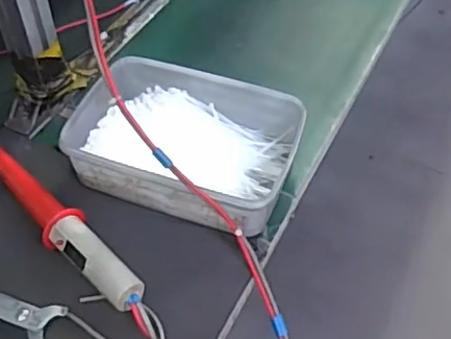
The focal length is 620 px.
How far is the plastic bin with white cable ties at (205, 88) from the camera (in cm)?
64.5
